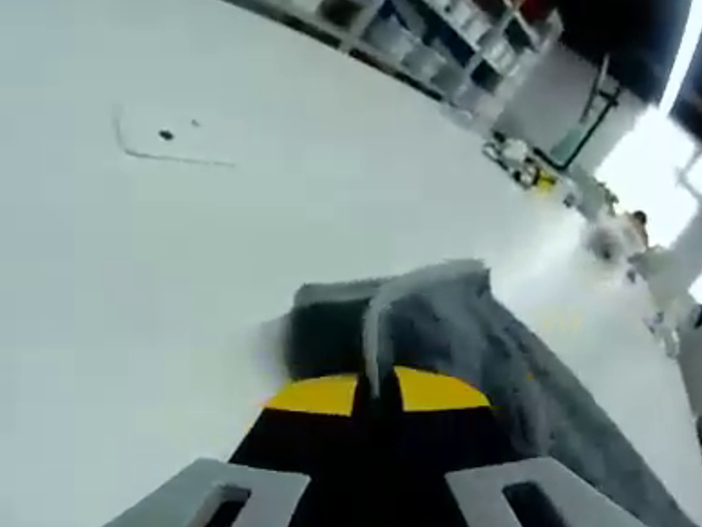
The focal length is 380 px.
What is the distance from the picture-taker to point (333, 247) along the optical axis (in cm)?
24.3

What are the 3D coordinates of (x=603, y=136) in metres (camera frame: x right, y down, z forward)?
(3.918, -1.820, 4.771)

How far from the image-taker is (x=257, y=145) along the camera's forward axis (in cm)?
28.3

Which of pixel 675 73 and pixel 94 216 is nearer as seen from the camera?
pixel 94 216

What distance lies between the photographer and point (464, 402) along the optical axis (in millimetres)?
92

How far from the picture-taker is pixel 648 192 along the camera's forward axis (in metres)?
4.396

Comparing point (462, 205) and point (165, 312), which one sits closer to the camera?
point (165, 312)

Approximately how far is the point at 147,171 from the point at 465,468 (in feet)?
0.655

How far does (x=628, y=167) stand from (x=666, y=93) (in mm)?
1431

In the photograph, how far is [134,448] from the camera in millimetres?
96

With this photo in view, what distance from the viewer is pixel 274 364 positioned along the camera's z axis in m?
0.153

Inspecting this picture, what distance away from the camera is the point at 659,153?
419.7cm

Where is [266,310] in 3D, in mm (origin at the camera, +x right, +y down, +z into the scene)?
(-38, 22, 173)

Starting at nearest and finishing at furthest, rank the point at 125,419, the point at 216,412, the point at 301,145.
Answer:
the point at 125,419, the point at 216,412, the point at 301,145

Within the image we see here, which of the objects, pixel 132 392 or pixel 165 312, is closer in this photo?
pixel 132 392

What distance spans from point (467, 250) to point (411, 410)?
306 millimetres

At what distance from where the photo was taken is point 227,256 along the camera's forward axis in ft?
0.598

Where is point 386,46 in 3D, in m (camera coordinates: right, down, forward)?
(0.301, -1.901, 2.988)

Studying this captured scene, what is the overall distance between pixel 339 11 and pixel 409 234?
3.191 metres

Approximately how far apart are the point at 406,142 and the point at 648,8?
4631 mm

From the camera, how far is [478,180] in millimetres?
686

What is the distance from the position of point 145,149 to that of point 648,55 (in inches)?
234.70

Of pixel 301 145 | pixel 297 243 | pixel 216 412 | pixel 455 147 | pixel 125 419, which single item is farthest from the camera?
pixel 455 147
